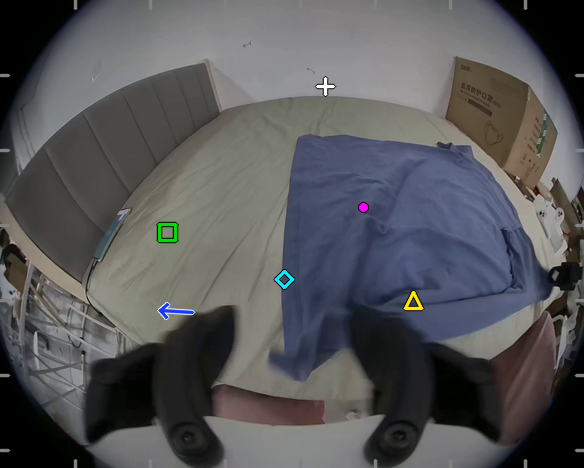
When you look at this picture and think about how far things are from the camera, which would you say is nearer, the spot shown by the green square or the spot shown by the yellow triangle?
Pretty sure it's the spot shown by the yellow triangle.
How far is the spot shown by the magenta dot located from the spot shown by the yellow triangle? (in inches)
approx 5.7 inches
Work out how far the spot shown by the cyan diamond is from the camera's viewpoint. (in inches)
Looks like 7.4 inches.
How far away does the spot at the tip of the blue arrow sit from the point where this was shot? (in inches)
The spot at the tip of the blue arrow sits about 6.7 inches away.
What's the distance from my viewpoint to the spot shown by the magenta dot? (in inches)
Roughly 9.4 inches from the viewpoint.
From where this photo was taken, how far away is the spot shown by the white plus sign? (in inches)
Estimated at 28.8 inches.
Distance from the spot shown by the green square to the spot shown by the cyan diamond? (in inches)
About 9.1 inches.
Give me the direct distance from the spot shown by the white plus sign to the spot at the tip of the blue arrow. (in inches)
Roughly 45.3 inches in a straight line.
